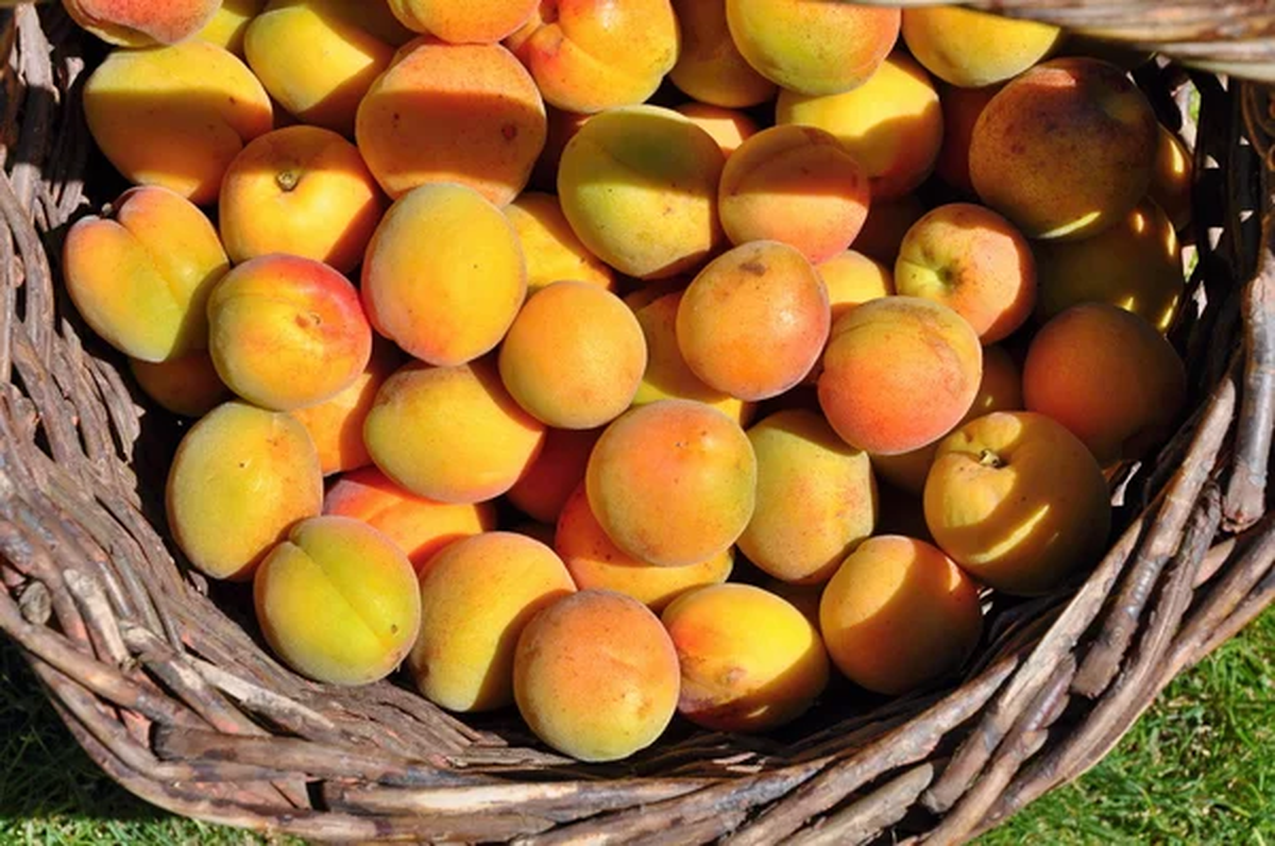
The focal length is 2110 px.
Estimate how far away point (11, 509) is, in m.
0.472
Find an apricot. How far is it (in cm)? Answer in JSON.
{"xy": [1065, 149], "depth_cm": 55.0}
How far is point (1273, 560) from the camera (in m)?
0.468
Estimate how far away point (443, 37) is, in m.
0.544
